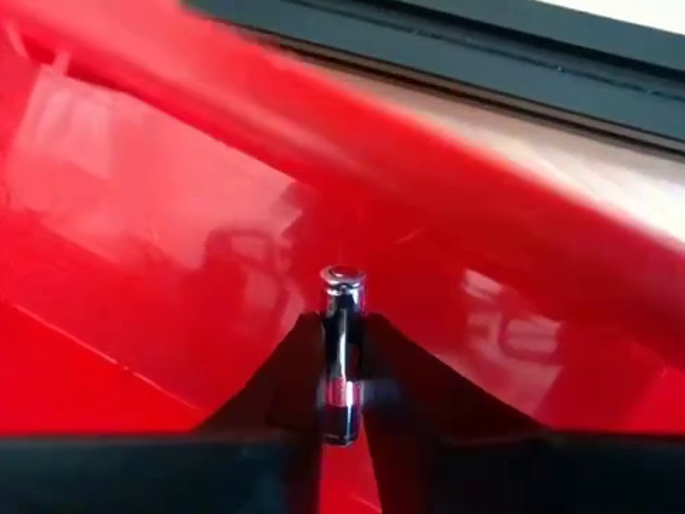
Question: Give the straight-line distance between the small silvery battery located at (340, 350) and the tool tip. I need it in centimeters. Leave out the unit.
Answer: 1.2

